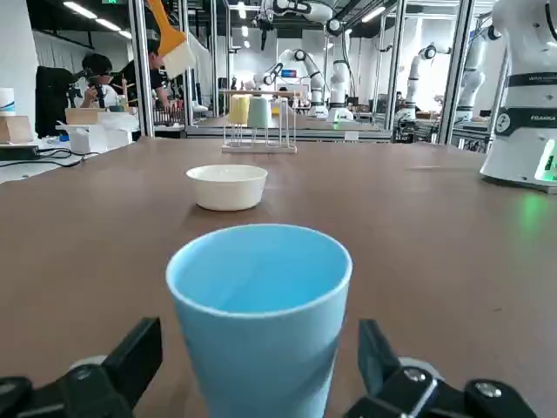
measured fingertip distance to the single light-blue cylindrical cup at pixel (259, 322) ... 5 centimeters
